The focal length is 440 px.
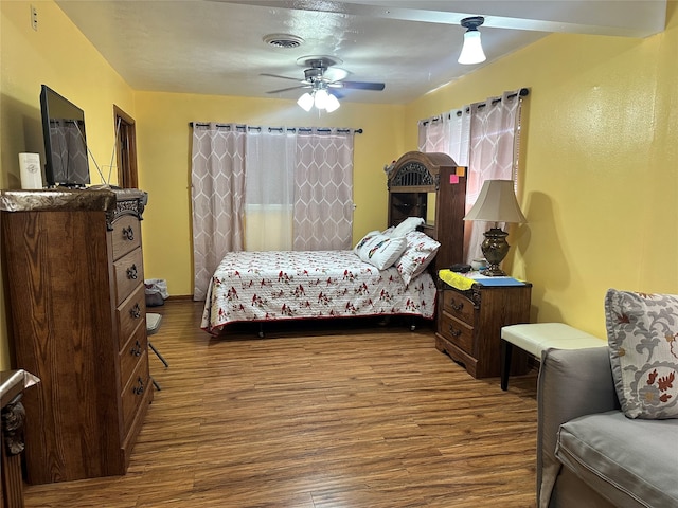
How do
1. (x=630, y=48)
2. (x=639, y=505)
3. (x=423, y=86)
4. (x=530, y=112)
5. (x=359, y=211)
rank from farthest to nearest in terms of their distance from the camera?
(x=359, y=211)
(x=423, y=86)
(x=530, y=112)
(x=630, y=48)
(x=639, y=505)

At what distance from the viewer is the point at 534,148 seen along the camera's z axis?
3295mm

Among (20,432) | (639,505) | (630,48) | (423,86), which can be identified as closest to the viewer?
(20,432)

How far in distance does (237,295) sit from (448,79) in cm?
290

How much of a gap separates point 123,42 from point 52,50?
851 mm

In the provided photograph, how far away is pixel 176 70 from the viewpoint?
13.4 feet

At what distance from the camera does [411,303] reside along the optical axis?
410cm

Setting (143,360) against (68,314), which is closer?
(68,314)

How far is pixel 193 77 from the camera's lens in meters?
4.35

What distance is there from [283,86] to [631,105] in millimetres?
3251

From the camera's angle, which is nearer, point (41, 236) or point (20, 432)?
point (20, 432)

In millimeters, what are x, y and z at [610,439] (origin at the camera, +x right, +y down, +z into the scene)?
(906, 620, 1475)

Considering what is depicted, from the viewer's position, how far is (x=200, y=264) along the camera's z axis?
5.27 metres

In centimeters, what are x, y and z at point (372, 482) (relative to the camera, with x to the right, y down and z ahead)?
(15, 103, 200)

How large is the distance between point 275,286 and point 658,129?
2.88 metres

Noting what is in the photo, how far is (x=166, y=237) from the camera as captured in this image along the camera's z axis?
5.27 metres

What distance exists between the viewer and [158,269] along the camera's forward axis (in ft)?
17.4

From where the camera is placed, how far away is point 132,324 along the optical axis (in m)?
2.35

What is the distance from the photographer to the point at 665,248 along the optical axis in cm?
231

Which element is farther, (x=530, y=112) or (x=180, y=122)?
(x=180, y=122)

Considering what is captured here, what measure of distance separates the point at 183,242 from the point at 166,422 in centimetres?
315

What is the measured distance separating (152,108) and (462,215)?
11.9 ft

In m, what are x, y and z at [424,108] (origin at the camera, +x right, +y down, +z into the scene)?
(0.98, -1.68, 5.11)
